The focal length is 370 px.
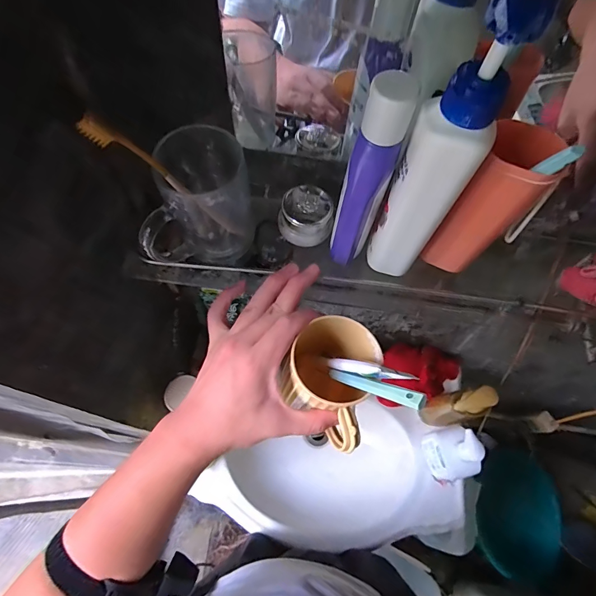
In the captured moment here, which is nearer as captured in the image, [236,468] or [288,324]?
[288,324]

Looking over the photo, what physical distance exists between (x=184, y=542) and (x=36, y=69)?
1485 millimetres

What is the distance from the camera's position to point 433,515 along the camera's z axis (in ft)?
2.342

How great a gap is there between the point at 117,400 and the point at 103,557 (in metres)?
0.245

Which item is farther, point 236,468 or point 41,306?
point 236,468

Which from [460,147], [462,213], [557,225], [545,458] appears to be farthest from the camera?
[545,458]

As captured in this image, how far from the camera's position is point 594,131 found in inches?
15.49

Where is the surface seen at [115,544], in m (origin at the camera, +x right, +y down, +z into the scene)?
(-0.151, 0.205, 0.306)

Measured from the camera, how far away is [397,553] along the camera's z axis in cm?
114.3

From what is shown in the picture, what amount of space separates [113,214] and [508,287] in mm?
542

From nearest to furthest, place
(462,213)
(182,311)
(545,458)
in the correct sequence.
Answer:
(462,213) → (182,311) → (545,458)

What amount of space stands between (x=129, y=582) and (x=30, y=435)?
15.71 inches

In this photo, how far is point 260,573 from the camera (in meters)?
0.480

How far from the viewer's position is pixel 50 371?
0.377 metres

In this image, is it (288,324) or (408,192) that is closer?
(408,192)

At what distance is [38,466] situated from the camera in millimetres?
586

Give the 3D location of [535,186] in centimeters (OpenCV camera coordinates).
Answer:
(17.7, -8.3, 27.5)

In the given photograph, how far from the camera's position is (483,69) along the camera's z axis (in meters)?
0.213

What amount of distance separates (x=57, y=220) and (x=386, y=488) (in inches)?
29.11

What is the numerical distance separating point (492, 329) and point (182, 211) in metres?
0.605

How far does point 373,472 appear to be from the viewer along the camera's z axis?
0.786m

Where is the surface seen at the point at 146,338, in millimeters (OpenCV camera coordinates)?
(-220, 58, 537)

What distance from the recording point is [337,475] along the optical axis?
81.7cm
